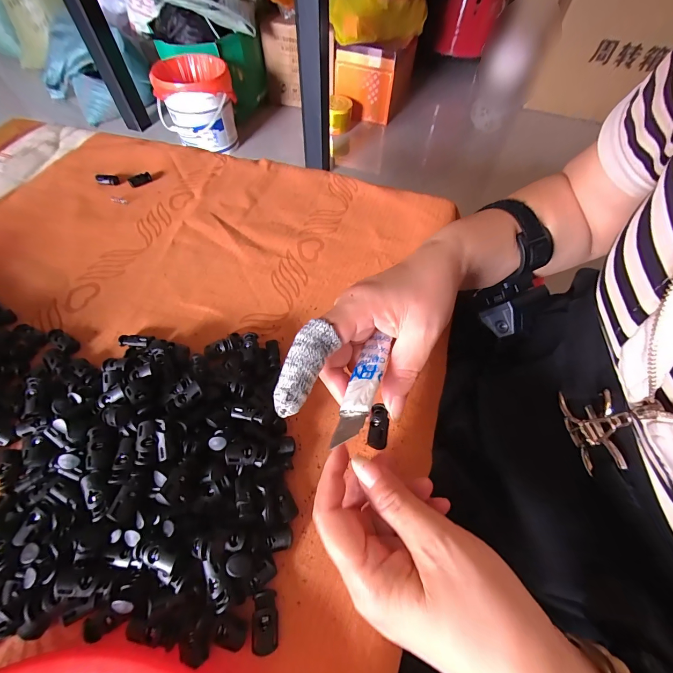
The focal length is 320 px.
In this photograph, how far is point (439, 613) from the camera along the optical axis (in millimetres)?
129

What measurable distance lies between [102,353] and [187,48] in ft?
4.655

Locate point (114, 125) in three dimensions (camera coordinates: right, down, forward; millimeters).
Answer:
(-945, -897, 1357)

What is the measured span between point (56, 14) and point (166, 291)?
1.938m

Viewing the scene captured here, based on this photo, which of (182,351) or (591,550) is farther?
(182,351)

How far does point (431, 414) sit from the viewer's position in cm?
26.4

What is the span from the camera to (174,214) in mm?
369

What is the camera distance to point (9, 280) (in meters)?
0.317

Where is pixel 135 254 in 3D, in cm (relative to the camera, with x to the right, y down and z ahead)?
(-21.3, -8.7, 33.9)

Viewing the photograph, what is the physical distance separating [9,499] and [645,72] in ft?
7.528

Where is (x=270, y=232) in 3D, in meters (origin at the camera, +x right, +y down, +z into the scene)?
(-0.075, -0.117, 0.360)

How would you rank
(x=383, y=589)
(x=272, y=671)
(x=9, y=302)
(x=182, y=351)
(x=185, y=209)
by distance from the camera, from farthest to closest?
(x=185, y=209)
(x=9, y=302)
(x=182, y=351)
(x=272, y=671)
(x=383, y=589)

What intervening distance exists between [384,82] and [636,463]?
171.6cm

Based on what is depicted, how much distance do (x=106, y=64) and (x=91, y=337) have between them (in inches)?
58.27

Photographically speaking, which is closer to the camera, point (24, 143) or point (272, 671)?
point (272, 671)

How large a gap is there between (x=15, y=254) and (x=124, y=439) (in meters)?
0.287

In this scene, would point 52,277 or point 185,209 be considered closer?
point 52,277

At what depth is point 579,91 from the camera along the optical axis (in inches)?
57.57

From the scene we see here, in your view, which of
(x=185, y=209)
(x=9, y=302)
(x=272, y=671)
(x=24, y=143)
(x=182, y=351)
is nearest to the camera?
(x=272, y=671)

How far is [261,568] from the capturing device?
0.615ft

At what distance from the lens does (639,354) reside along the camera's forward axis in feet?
0.495

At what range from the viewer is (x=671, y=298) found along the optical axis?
0.130 metres

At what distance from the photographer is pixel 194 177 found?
1.344 feet
